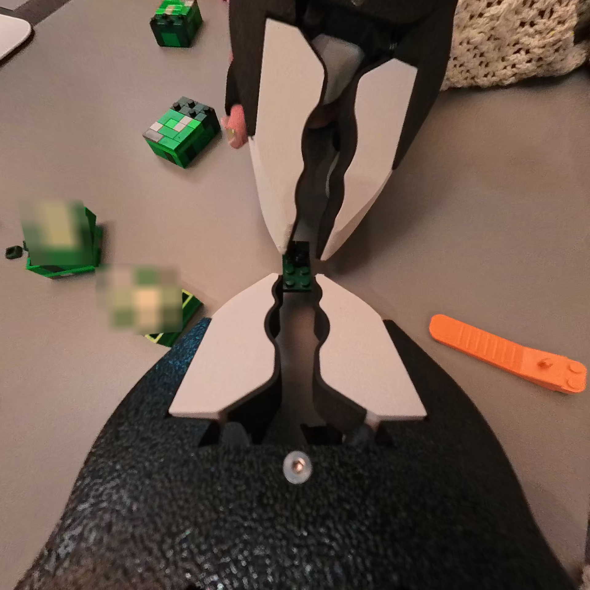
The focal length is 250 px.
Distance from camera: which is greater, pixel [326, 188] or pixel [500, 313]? pixel [326, 188]
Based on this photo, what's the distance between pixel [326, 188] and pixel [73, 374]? 20.0cm
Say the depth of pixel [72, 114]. 22.1cm
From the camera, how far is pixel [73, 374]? 14.4cm
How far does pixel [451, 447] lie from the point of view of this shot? 5.7cm
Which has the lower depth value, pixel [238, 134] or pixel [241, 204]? pixel [238, 134]
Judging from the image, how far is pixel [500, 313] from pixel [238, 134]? 17.9cm
